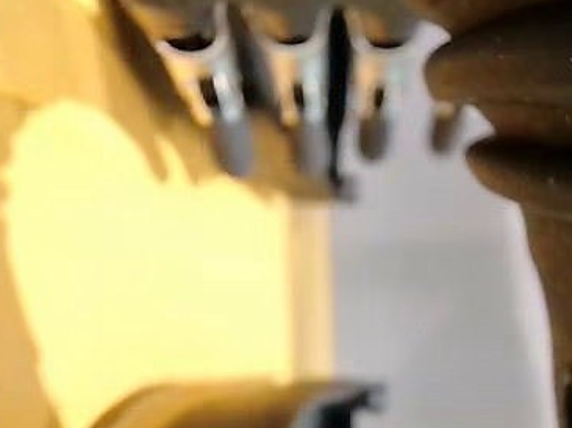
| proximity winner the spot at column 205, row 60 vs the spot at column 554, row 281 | spot at column 554, row 281 |
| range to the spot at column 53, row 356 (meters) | 0.111 |
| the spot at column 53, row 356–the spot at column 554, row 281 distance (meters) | 0.105 |
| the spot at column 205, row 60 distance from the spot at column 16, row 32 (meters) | 0.041 |
